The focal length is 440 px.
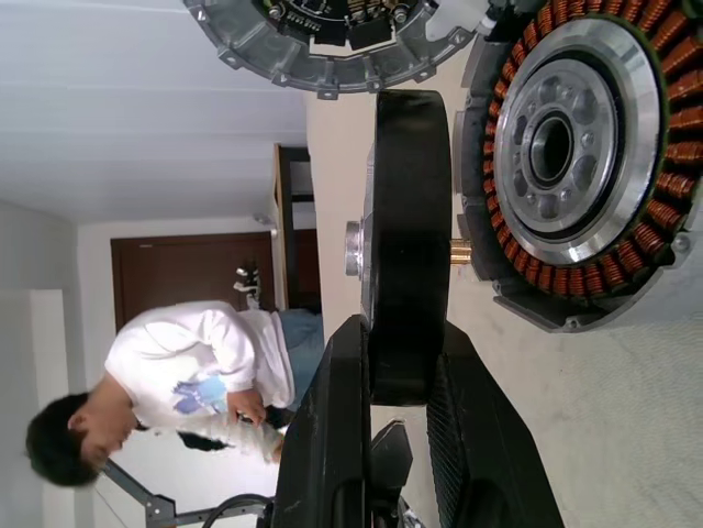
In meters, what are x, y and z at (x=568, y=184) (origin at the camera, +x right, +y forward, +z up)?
(0.052, 0.101, 0.018)

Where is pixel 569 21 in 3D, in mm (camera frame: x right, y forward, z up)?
(52, 101, 56)

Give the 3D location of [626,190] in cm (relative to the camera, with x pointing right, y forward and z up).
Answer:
(5.7, 8.8, 1.4)

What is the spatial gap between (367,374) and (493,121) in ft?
0.318

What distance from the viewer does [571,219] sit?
0.101 meters

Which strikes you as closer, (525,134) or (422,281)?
(422,281)

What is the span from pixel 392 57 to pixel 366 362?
3.67 inches

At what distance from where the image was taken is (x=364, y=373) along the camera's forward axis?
0.076 m

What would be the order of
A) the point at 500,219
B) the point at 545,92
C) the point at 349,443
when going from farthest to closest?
1. the point at 500,219
2. the point at 545,92
3. the point at 349,443

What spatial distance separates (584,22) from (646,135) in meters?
0.031

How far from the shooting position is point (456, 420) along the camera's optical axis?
0.067 meters

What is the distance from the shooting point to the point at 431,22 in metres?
0.120

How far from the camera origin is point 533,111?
0.112 meters

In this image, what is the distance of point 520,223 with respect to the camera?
12.2 centimetres

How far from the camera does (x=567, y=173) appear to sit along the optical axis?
3.96 inches

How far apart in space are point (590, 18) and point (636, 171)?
0.037 meters

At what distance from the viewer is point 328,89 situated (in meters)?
0.133

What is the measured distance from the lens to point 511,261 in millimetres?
133

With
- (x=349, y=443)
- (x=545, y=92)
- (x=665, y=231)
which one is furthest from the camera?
(x=545, y=92)

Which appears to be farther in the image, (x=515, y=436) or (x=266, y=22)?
(x=266, y=22)

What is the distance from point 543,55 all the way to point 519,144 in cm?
2.2

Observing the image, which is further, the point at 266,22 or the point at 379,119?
the point at 266,22

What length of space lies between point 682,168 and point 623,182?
0.011 metres
